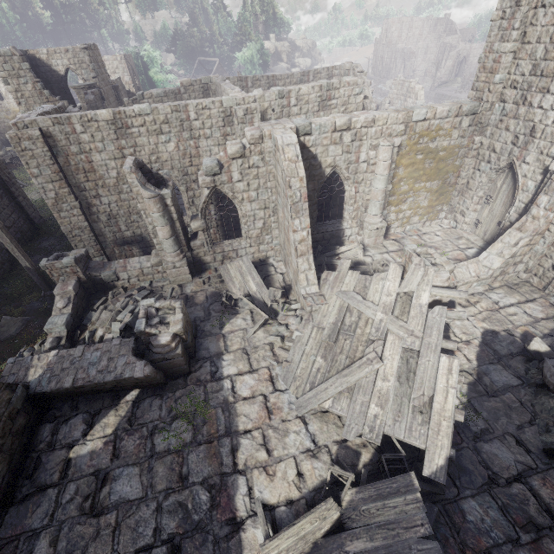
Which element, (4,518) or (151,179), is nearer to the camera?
(4,518)

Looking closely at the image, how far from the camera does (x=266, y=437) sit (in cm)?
793

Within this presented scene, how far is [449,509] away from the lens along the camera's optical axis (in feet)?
21.3

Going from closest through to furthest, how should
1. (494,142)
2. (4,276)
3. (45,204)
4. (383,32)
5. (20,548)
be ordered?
(20,548) → (494,142) → (4,276) → (45,204) → (383,32)

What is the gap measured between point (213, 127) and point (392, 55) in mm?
84897

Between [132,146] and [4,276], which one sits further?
[4,276]

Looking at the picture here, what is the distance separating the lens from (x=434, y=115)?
39.1ft

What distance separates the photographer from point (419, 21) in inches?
2862

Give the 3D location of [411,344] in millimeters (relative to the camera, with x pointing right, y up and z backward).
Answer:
(4074, -2030, -8383)

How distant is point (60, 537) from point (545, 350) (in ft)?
47.9

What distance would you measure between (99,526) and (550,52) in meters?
19.9

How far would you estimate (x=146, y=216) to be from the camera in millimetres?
11453

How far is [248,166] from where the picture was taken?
37.5ft

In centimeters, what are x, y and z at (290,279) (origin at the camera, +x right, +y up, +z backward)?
(62, -10, -1270)

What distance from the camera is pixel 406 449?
7.49 m

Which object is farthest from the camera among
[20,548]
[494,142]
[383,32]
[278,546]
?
[383,32]

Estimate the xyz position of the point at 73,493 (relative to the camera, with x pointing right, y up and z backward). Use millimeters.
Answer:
(-5321, -5660, -7230)

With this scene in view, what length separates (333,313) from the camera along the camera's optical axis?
9.94 meters

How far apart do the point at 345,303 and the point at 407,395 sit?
350 centimetres

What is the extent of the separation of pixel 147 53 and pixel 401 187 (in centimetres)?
5202

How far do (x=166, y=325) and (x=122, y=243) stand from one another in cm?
946

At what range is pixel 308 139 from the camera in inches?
446

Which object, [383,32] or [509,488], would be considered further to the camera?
[383,32]
